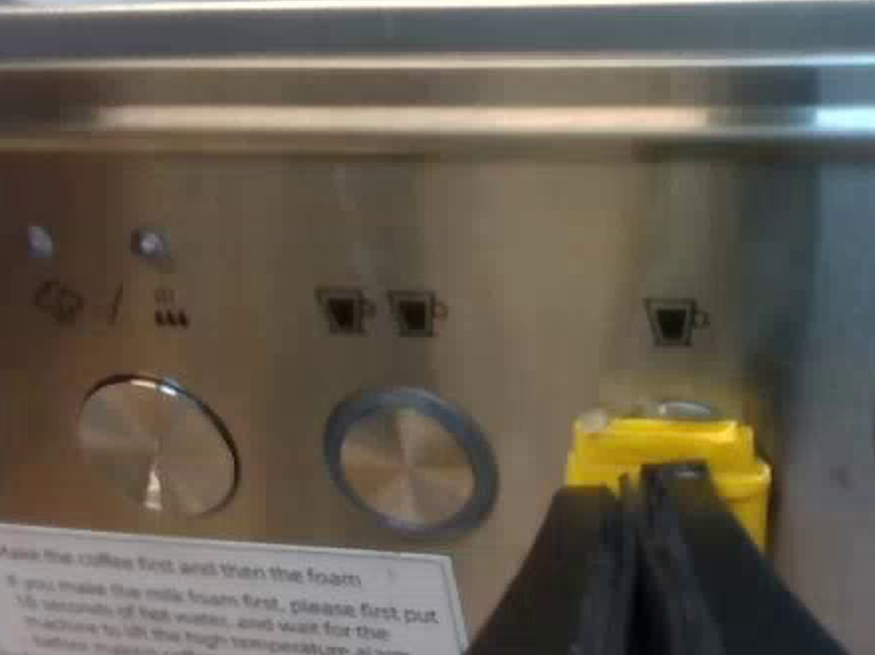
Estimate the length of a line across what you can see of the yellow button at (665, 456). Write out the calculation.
True span ≈ 2.0 cm
Endpoints: (575, 427), (769, 490)
Span in pixels = √((769 − 575)² + (490 − 427)²) = 204 px
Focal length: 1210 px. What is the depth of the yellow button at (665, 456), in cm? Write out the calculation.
Depth = focal length × true span ÷ span in pixels = 1210 × 2.0 ÷ 204 = 11.9 cm
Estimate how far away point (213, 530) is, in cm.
14.5
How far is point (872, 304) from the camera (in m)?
0.113
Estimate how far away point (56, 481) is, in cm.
14.6
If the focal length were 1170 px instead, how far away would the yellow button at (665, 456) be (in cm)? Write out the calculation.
Depth = focal length × true span ÷ span in pixels = 1170 × 2.0 ÷ 204 = 11.5 cm
